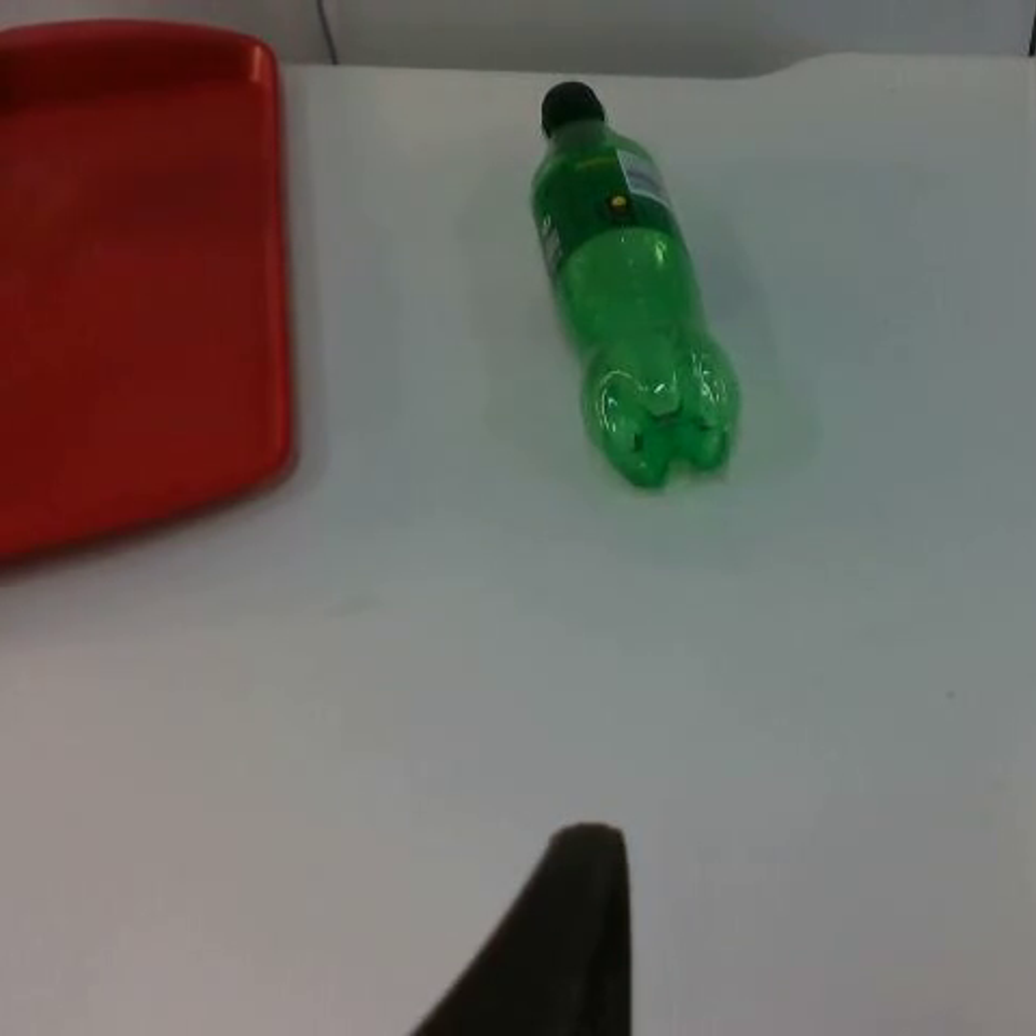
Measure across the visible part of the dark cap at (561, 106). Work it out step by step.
True size ≈ 2.7 cm
Opposite edges: (542, 112), (596, 97)
Apparent size = sqrt((596 - 542)^2 + (112 - 97)^2) = 56 px
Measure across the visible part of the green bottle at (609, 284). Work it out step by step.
True size ≈ 5.5 cm
Opposite edges: (558, 297), (688, 265)
Apparent size = sqrt((688 - 558)^2 + (297 - 265)^2) = 134 px
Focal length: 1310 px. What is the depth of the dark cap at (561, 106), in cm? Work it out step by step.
Depth = focal length * true size / apparent size = 1310 * 2.7 / 56 = 63.2 cm
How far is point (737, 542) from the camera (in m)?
0.50
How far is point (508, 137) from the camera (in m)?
0.69
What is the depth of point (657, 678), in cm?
46.0
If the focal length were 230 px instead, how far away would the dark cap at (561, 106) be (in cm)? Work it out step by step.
Depth = focal length * true size / apparent size = 230 * 2.7 / 56 = 11.1 cm
